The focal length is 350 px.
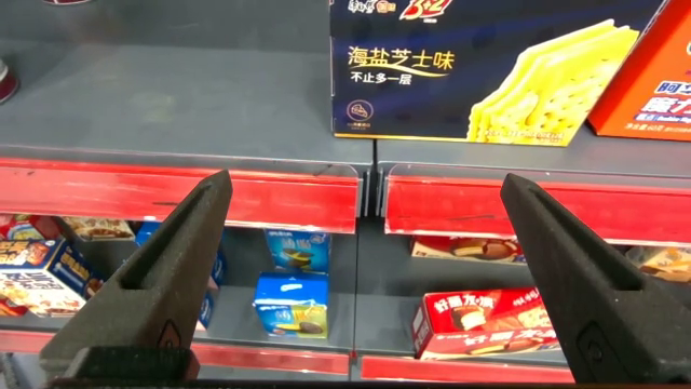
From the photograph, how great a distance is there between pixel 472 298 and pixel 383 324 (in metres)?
0.160

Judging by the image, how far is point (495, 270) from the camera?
25.04 inches

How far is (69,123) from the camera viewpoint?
256mm

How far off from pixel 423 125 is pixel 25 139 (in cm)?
27.5

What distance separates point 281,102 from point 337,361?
0.448 meters

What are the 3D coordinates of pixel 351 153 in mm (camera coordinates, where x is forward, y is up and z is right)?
(239, 27, 4)

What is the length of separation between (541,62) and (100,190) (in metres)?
0.289

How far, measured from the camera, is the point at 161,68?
0.988 feet

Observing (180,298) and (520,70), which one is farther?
(520,70)

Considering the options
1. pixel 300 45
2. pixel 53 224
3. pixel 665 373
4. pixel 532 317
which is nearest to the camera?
pixel 665 373

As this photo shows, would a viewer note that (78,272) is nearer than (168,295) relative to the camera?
No

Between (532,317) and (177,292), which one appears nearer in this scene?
(177,292)

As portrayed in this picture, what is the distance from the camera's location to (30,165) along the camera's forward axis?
234mm

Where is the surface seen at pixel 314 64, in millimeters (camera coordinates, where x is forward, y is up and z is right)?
(306, 113, -26)

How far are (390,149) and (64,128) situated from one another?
0.235m

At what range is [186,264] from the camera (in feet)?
0.280

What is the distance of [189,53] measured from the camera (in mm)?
316

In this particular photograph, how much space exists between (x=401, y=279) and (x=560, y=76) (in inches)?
18.96

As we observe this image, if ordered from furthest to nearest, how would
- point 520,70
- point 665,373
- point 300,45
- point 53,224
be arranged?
point 53,224 → point 300,45 → point 520,70 → point 665,373

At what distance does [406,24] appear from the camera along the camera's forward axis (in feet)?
0.604

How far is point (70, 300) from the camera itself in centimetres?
53.2

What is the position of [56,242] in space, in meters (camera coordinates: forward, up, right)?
(0.495, -0.068, -0.409)

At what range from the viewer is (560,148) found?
0.241 metres
